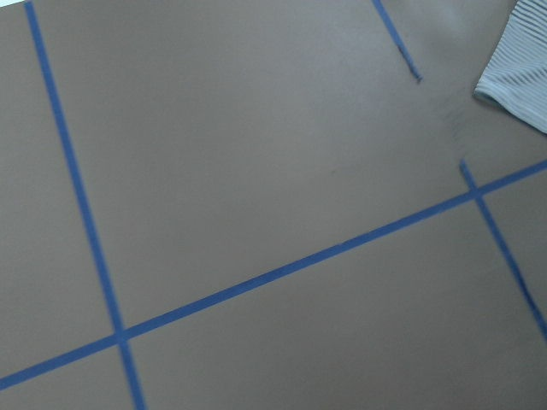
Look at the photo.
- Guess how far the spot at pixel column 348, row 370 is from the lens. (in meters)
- That's 0.393m.
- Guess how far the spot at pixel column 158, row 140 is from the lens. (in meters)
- That's 0.435m.
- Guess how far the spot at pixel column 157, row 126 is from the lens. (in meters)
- That's 0.439m.
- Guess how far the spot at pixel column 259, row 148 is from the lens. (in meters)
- That's 0.443m.
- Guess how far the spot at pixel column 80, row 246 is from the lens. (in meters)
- That's 0.401m.
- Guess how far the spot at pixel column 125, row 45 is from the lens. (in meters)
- That's 0.460m.
